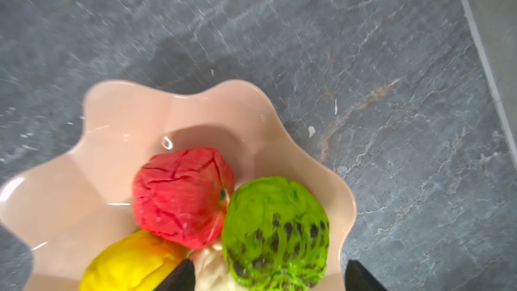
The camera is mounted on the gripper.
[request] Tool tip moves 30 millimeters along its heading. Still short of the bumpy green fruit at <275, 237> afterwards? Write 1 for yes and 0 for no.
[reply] 0
